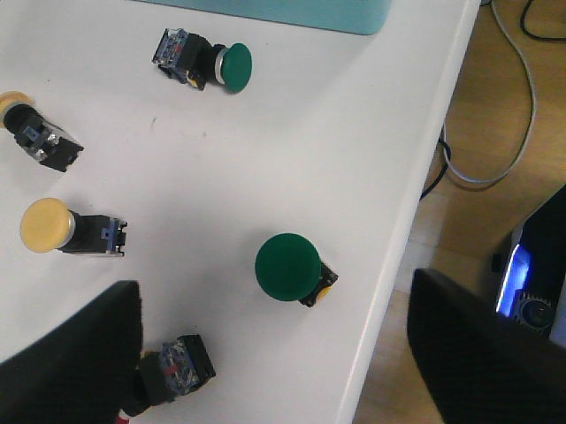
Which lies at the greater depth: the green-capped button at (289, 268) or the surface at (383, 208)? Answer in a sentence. Ranking the green-capped button at (289, 268) and the surface at (383, 208) by depth, the farther comes out as the surface at (383, 208).
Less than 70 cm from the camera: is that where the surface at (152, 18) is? yes
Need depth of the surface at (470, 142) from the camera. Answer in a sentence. The distance from the camera to the surface at (470, 142) is 108.2 cm.
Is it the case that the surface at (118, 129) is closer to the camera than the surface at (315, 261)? no
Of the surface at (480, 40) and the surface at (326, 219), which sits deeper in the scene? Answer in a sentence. Out of the surface at (480, 40) and the surface at (326, 219), the one further from the camera is the surface at (480, 40).
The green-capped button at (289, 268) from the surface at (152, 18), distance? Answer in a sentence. distance from the green-capped button at (289, 268) to the surface at (152, 18) is roughly 29.3 cm
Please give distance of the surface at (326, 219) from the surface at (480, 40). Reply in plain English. Straight-line distance, the surface at (326, 219) to the surface at (480, 40): 103.8 cm.
